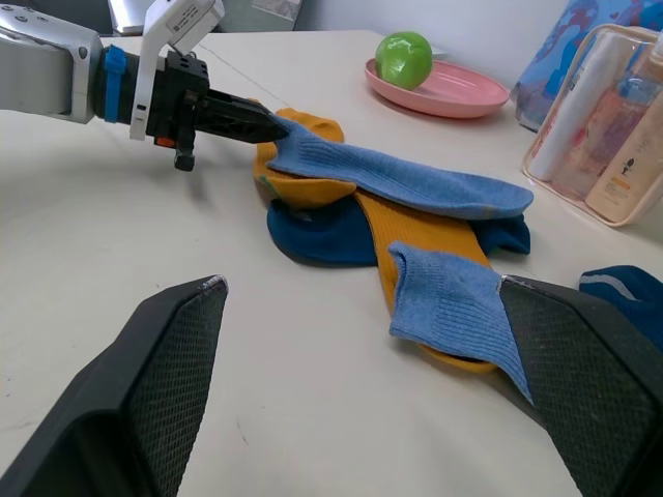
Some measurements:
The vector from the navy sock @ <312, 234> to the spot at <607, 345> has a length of twenty-one centimetres.
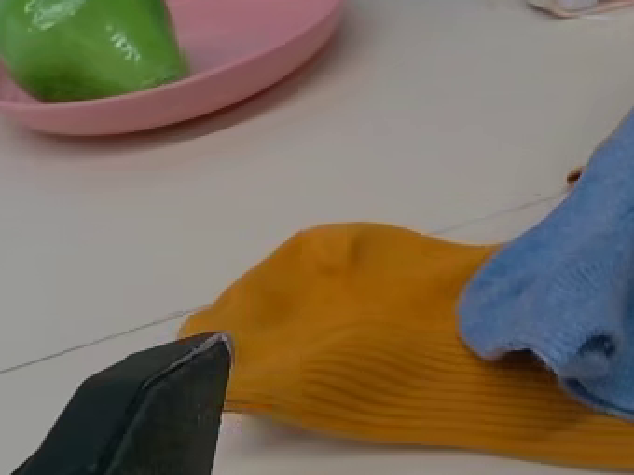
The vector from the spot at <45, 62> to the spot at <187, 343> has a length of twenty-nine centimetres.
